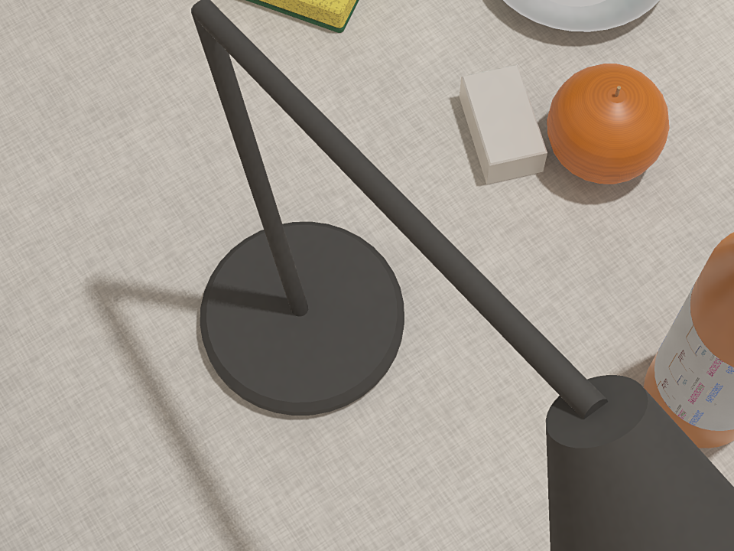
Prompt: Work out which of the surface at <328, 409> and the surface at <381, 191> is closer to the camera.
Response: surface at <381, 191>

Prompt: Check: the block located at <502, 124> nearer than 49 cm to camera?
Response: no

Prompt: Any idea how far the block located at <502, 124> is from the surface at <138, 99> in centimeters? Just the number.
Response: 27.2

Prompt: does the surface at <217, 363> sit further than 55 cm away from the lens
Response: yes

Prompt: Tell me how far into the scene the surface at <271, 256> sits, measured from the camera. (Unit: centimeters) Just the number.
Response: 93.6

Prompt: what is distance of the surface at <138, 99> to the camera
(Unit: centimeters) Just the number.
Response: 100.8

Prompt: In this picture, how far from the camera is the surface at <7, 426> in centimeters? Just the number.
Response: 90.9

